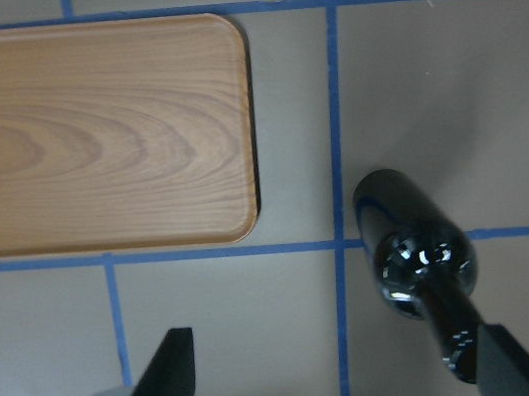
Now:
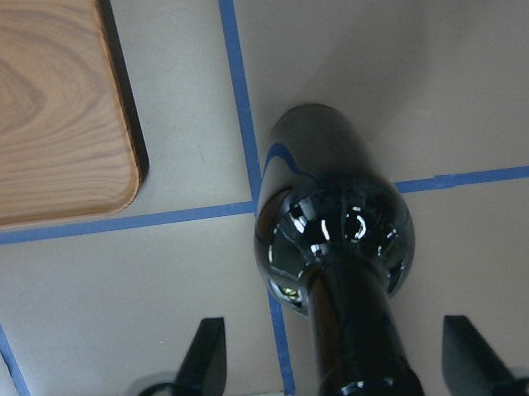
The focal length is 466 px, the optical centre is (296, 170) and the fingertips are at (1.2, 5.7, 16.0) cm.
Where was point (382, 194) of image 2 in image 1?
[458, 236]
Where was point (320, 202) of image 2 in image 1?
[418, 240]
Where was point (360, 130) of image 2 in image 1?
[423, 191]
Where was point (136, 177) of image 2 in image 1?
[253, 216]
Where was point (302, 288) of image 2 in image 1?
[413, 294]
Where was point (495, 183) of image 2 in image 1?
[520, 237]
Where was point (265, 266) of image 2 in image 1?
[380, 281]
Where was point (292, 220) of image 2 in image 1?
[399, 252]
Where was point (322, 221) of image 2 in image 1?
[421, 252]
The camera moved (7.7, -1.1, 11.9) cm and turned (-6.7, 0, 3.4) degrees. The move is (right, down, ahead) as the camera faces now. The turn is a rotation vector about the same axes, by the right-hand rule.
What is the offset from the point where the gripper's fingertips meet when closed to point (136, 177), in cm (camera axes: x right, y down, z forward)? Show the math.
Same point in image 1: (253, 216)
Lens distortion: small
Without the rotation = (253, 216) rotated by (6.7, 0, -3.4) degrees = (254, 164)
Parallax in x = 254 - 136 = 118 px
Pixels from centre = 254 - 296 = -42 px
Depth = (focal length * move right - pixels from centre * move ahead) / parallax = (466 * 7.7 - (-42) * 11.9) / 118 = (3588.2 - (-499.8)) / 118 = 4088 / 118 = 34.6 cm
Right of the camera = (x - centre x) * depth / focal length = (136 - 296) * 34.6 / 466 = -11.9 cm
Down from the camera = (y - centre y) * depth / focal length = (177 - 170) * 34.6 / 466 = 0.5 cm
From the fingertips = (right, down, depth) - fingertips = (-11.9, 0.5, 34.6) - (1.2, 5.7, 16.0) = (-13.1, -5.2, 18.6) cm
Between the fingers? no
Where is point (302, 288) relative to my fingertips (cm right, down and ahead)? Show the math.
Same point in image 1: (413, 294)
Lens distortion: small
Without the rotation = (413, 294) rotated by (6.7, 0, -3.4) degrees = (416, 230)
Parallax in x = 416 - 302 = 114 px
Pixels from centre = 416 - 296 = 120 px
Depth = (focal length * move right - pixels from centre * move ahead) / parallax = (466 * 7.7 - 120 * 11.9) / 114 = (3588.2 - 1428) / 114 = 2160.2 / 114 = 18.9 cm
Right of the camera = (x - centre x) * depth / focal length = (302 - 296) * 18.9 / 466 = 0.2 cm
Down from the camera = (y - centre y) * depth / focal length = (288 - 170) * 18.9 / 466 = 4.8 cm
From the fingertips = (right, down, depth) - fingertips = (0.2, 4.8, 18.9) - (1.2, 5.7, 16.0) = (-1.0, -0.9, 2.9) cm
Between the fingers? no
